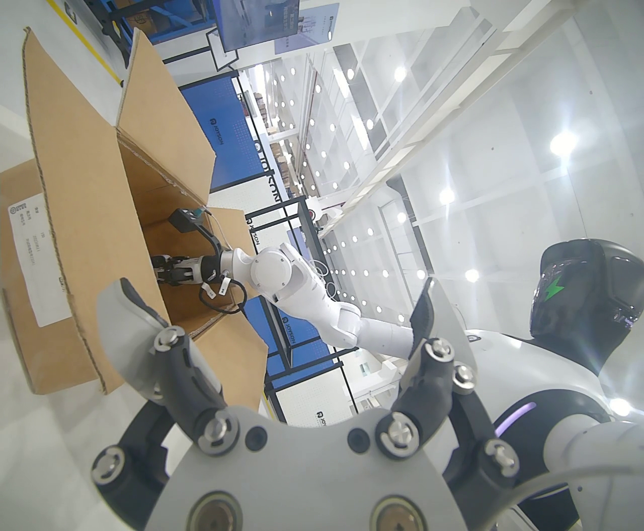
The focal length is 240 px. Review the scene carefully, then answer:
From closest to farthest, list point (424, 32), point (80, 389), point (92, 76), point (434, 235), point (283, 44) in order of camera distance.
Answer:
point (80, 389) → point (92, 76) → point (283, 44) → point (424, 32) → point (434, 235)

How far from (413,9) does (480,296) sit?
4.786 meters

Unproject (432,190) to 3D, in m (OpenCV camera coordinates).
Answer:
(2.767, -1.748, 5.251)

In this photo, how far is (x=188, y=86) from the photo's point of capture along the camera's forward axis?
3.068 meters

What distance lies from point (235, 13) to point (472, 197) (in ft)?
15.355

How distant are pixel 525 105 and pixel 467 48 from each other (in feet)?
4.267

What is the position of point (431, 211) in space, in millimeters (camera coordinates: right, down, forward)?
(2797, -1309, 5388)

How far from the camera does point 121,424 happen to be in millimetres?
316

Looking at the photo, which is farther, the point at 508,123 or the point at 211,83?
the point at 508,123

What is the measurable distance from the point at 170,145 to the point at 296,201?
0.836 metres

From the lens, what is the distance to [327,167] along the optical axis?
287.07 inches

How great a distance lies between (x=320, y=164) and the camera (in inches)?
287.29

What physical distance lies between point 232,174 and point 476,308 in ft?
16.778

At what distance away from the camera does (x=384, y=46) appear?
4.376 metres

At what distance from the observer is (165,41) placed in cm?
249.9

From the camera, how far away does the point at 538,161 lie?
3590 mm

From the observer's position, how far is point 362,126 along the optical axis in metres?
5.655

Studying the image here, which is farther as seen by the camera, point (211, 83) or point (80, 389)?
point (211, 83)

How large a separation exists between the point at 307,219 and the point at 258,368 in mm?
866

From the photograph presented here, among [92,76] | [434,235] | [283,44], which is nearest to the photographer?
[92,76]

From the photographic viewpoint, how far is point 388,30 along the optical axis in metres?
3.186

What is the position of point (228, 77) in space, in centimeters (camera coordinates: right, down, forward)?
(-107.1, -258.4, 310.7)
